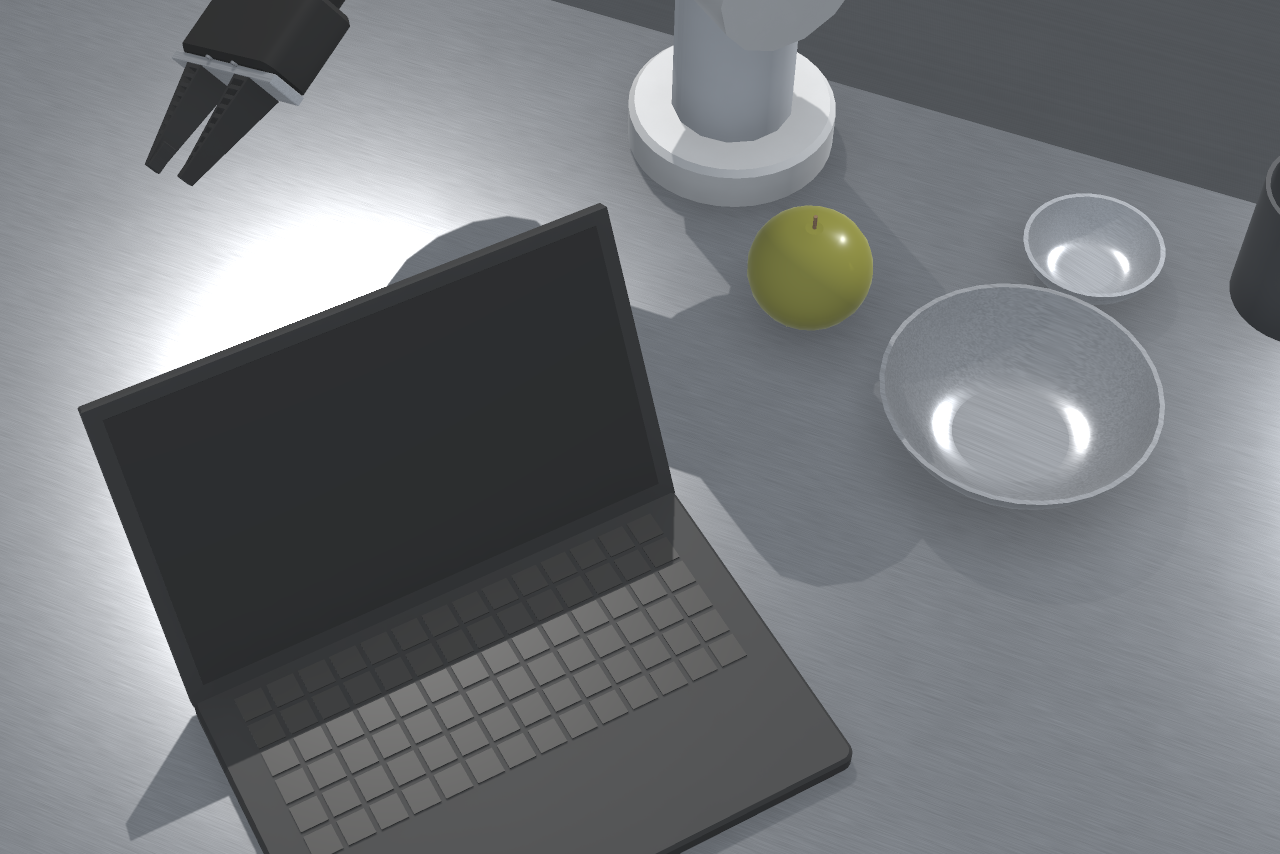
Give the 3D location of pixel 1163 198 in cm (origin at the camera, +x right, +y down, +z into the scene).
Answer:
(35.4, -15.5, 141.9)

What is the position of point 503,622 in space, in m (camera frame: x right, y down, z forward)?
(-0.077, 0.111, 1.189)

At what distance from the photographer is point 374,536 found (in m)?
1.17

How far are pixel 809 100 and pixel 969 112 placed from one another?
1.734 feet

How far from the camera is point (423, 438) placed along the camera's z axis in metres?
1.16

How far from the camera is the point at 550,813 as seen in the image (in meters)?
1.12

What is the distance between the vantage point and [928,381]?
129.9 centimetres

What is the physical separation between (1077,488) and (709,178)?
324 millimetres

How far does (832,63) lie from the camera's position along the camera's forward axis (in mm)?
1934

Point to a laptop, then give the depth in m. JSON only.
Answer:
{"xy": [455, 574], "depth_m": 1.200}

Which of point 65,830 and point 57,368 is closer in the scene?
point 65,830

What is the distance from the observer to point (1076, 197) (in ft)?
4.52

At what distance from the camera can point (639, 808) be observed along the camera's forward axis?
3.672 feet

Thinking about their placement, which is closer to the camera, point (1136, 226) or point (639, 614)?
point (639, 614)

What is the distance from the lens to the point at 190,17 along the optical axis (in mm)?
1517

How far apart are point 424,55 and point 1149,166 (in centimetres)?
71.9

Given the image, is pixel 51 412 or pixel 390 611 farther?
pixel 51 412

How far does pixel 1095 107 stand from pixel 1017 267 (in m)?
0.53
